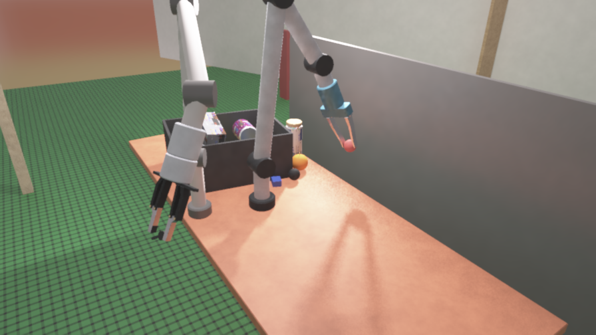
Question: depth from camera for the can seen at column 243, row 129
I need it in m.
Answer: 1.49m

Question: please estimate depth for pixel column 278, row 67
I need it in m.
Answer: 1.11m

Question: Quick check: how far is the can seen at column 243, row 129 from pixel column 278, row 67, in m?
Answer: 0.43m

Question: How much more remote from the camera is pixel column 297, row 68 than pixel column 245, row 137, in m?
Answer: 0.50m

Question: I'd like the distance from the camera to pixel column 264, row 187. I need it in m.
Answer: 1.24m

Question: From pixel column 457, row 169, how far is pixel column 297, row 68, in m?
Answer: 0.99m

